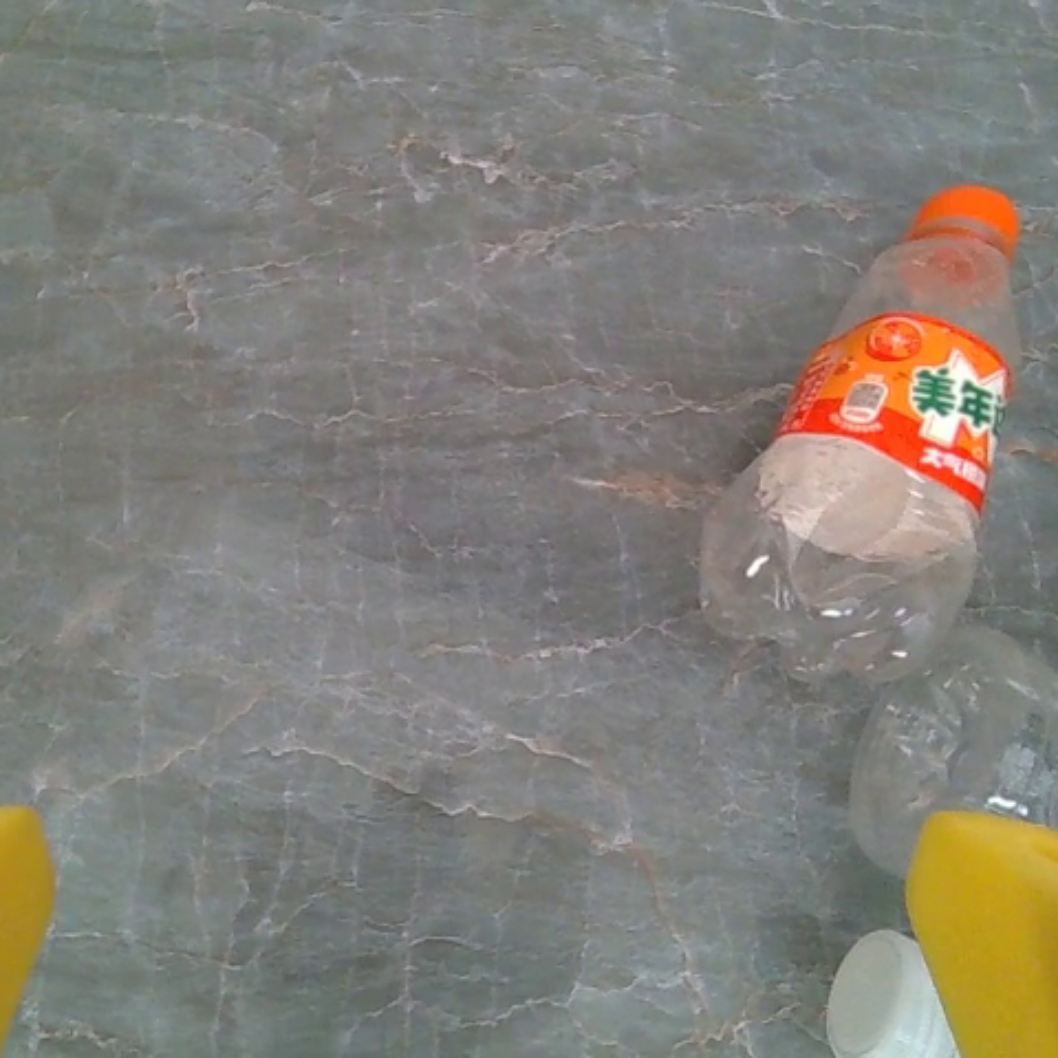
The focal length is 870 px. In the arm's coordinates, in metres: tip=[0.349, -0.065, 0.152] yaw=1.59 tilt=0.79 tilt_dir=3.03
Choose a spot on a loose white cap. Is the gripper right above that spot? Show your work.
Loose white cap: pixel (898, 1003)
Going straight down, the gripper lands at: (418, 840)
Gap right in the image: about 0.101 m
Gap up in the image: about -0.034 m
Image right, in the arm's axes = (cos(yaw), sin(yaw)) = (cos(1.59), sin(1.59)) = (-0.019, 1.000)
Image up, in the arm's axes = (-sin(yaw), cos(yaw)) = (-1.000, -0.019)
Move = gap right * image right + gap up * image up = 0.101 * (-0.019, 1.000) + (-0.034) * (-1.000, -0.019) = (0.032, 0.102) m
Target = tip + move = (0.349, -0.065) + (0.032, 0.102) = (0.381, 0.037) m
Length of the move = sqrt(0.032^2 + 0.102^2) = 0.107 m
Lined up (within 0.02 m)? 0.107 >= 0.02, so no
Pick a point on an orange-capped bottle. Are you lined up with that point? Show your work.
Orange-capped bottle: pixel (876, 474)
Going straight down, the gripper lands at: (418, 840)
Gap right in the image: about 0.107 m
Gap up in the image: about 0.082 m
Image right, in the arm's axes = (cos(yaw), sin(yaw)) = (cos(1.59), sin(1.59)) = (-0.019, 1.000)
Image up, in the arm's axes = (-sin(yaw), cos(yaw)) = (-1.000, -0.019)
Move = gap right * image right + gap up * image up = 0.107 * (-0.019, 1.000) + 0.082 * (-1.000, -0.019) = (-0.084, 0.105) m
Target = tip + move = (0.349, -0.065) + (-0.084, 0.105) = (0.265, 0.040) m
Length of the move = sqrt((-0.084)^2 + 0.105^2) = 0.134 m
Lined up (within 0.02 m)? 0.134 >= 0.02, so no
